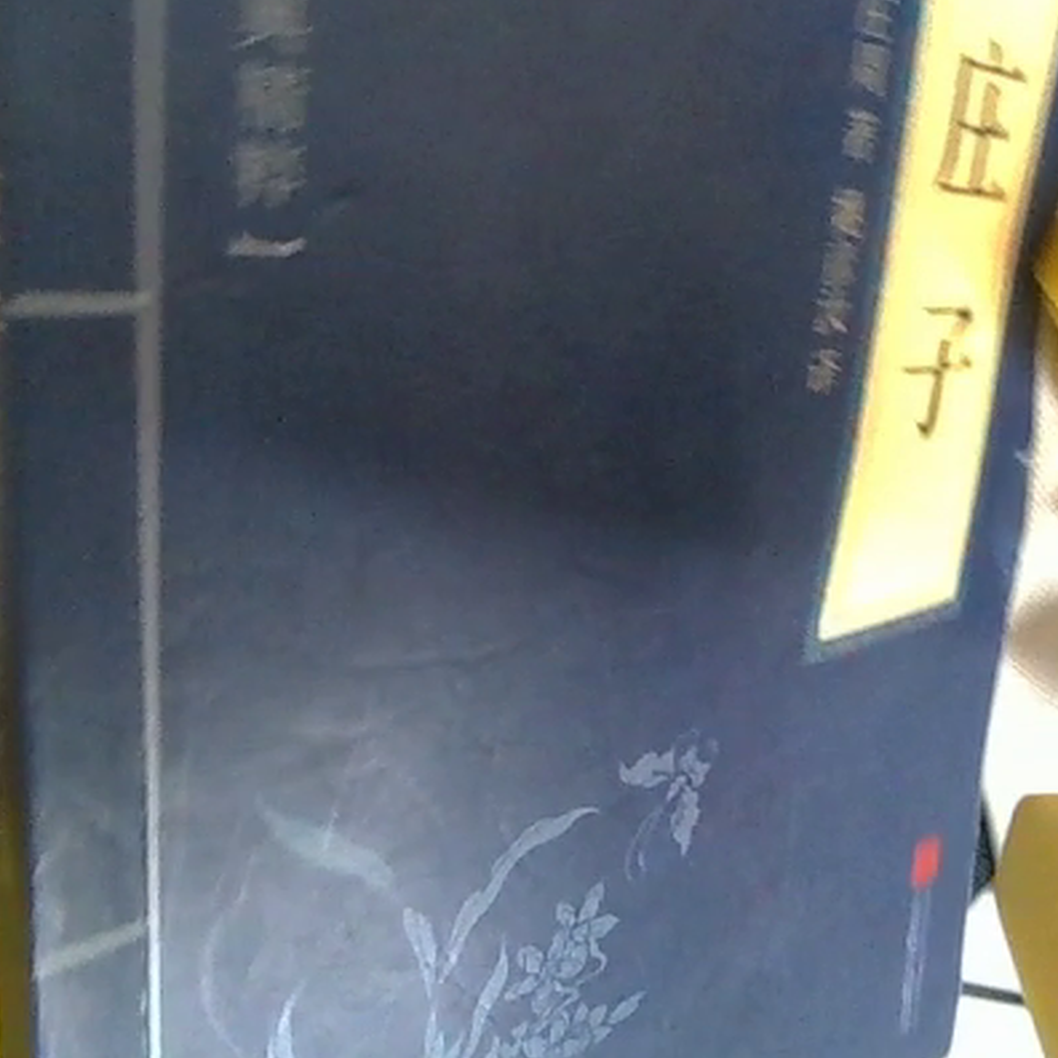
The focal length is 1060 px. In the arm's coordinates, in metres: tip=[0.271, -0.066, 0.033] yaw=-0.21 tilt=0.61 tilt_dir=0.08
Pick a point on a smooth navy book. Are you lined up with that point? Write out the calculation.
Smooth navy book: at (506, 209)
Where the gripper would land if it went straight down: (485, 795)
Offset right in the picture ~ 0.003 m
Offset up in the picture ~ 0.054 m
Picture right, in the arm's axes = (cos(yaw), sin(yaw)) = (cos(-0.21), sin(-0.21)) = (0.978, -0.208)
Picture up, in the arm's axes = (-sin(yaw), cos(yaw)) = (0.208, 0.978)
Move = offset right * picture right + offset up * picture up = 0.003 * (0.978, -0.208) + 0.054 * (0.208, 0.978) = (0.014, 0.052) m
New position = tip + move = (0.271, -0.066) + (0.014, 0.052) = (0.285, -0.014) m
Distance to move = sqrt(0.014**2 + 0.052**2) = 0.054 m
Lined up (within 0.02 m)? 0.054 >= 0.02, so no
